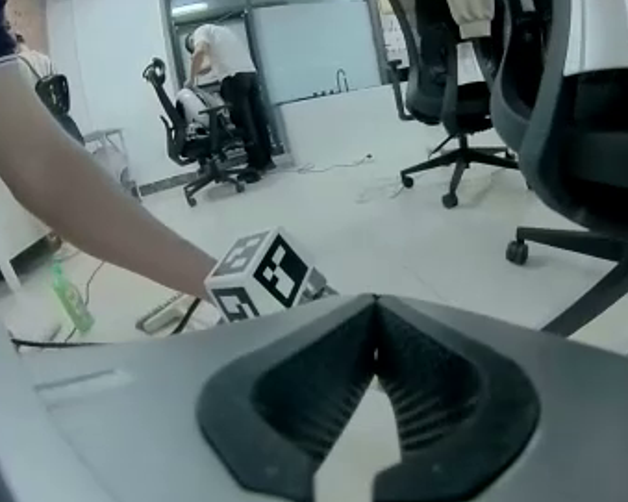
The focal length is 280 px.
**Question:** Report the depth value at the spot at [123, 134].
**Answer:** 2.5 m

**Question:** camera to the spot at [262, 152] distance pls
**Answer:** 2.4 m

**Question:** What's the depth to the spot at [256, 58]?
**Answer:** 2.7 m

